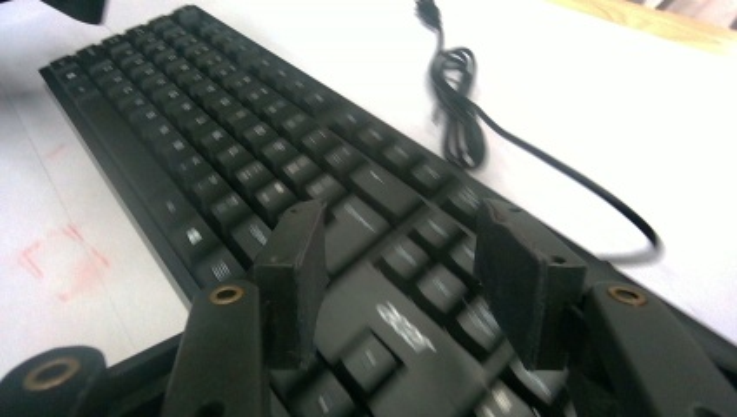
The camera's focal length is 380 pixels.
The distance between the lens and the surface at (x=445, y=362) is 5 inches.
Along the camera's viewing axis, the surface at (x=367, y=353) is 5 inches out.
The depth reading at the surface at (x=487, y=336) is 5 inches.
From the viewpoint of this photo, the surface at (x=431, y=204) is 7 inches away.
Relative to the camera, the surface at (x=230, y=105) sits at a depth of 9 inches.
